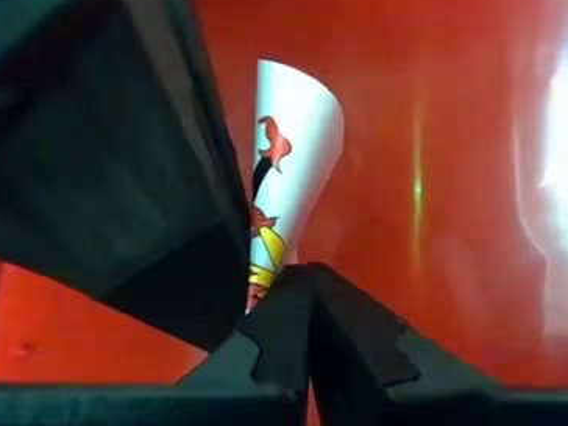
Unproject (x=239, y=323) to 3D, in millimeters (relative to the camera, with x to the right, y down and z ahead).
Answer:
(-7, 16, 74)

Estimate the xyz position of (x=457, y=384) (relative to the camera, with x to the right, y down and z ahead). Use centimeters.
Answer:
(2.0, 2.0, 5.9)

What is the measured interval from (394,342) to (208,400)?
0.041 meters

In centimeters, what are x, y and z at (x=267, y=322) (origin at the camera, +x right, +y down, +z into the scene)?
(-0.3, 1.6, 7.6)

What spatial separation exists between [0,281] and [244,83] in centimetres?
16.8

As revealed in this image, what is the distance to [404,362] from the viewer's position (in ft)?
0.212

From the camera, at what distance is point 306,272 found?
3.87 inches

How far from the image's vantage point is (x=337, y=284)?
0.092m

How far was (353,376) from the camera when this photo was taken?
0.069m

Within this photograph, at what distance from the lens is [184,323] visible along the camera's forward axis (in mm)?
110

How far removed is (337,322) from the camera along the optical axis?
0.254ft

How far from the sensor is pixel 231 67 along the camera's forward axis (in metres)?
0.230

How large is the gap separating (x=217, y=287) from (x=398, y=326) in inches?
1.74

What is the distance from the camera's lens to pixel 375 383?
0.200 ft

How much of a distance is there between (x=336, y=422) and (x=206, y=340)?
1.62 inches

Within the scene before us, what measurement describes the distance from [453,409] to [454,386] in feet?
0.055

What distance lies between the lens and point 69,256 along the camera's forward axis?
0.325ft
